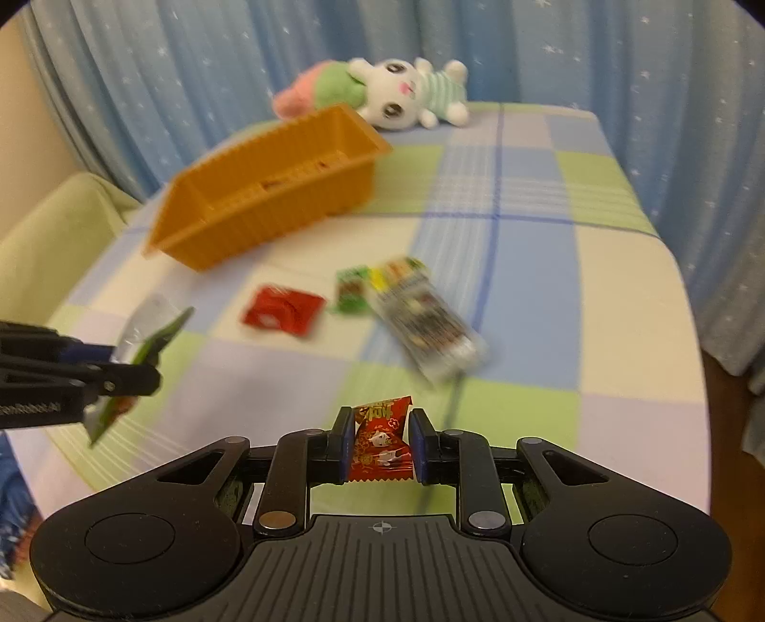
the packet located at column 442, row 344 is the destination; in depth from the camera, the plush bunny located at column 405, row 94 goes closer
the red candy wrapper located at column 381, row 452 is the destination; in depth from the camera, the packet goes closer
Along the image's vertical axis, the packet is displaced from the plush bunny in this direction: down.
Vertical direction in the photo, the red candy wrapper to the plush bunny: up.
